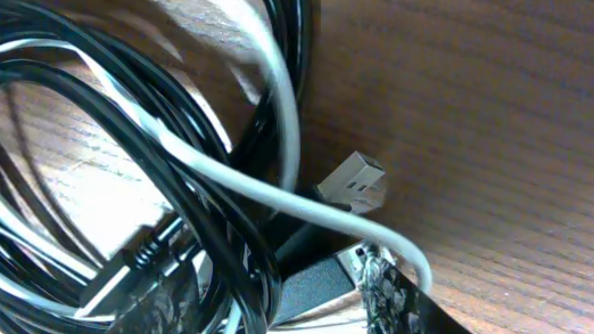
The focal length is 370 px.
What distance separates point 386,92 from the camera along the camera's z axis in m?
0.086

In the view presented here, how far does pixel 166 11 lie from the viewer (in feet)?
0.272

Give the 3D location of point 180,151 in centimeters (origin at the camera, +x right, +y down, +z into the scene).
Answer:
(-2.4, -0.3, 7.5)

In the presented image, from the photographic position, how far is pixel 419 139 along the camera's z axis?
8.9 cm

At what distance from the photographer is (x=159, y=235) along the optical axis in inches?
3.53

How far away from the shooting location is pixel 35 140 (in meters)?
0.096

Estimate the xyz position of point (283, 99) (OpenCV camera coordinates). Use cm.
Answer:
(-0.3, -1.5, 8.1)

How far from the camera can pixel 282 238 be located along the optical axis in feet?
0.299

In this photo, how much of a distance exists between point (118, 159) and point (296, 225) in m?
0.051

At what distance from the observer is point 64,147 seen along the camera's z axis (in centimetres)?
9.6

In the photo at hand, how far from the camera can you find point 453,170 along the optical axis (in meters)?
0.091

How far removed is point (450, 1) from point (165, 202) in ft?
0.276

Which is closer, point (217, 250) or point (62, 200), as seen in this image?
point (217, 250)

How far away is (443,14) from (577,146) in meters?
0.043

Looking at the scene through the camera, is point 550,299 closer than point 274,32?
No

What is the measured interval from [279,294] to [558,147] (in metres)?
0.074

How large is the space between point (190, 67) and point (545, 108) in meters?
0.081

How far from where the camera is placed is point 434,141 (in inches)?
3.51

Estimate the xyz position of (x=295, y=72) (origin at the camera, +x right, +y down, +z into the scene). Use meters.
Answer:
(-0.001, -0.021, 0.083)
